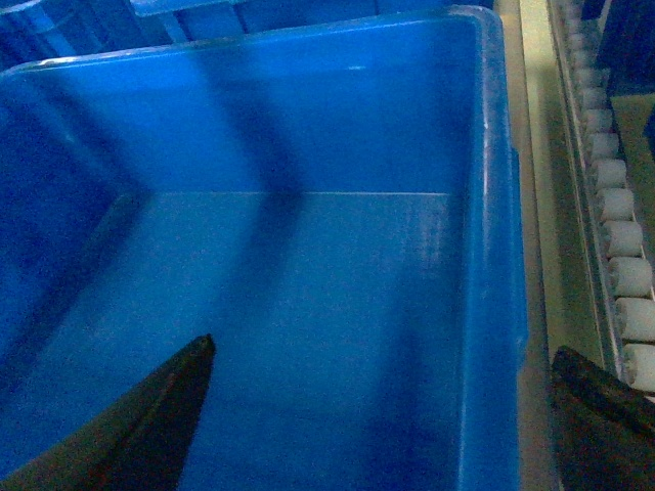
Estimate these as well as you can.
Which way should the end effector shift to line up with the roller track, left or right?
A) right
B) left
A
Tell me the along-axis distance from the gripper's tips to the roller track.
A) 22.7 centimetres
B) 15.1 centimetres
A
